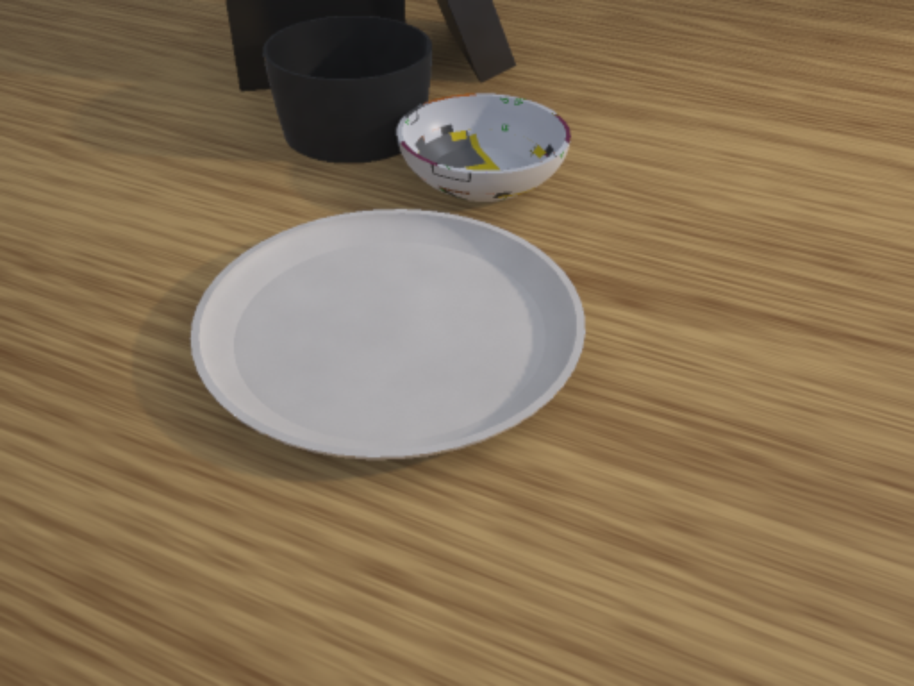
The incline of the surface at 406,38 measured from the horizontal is 86°.
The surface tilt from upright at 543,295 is 66°.
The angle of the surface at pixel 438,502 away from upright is 90°.
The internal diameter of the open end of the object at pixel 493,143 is 0.08 m.
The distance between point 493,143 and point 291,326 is 0.17 m.
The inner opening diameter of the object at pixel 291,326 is 0.15 m.
